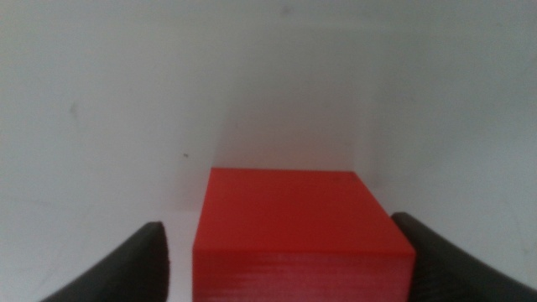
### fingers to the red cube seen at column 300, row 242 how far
The fingertips are 2.3 cm from the red cube seen at column 300, row 242.

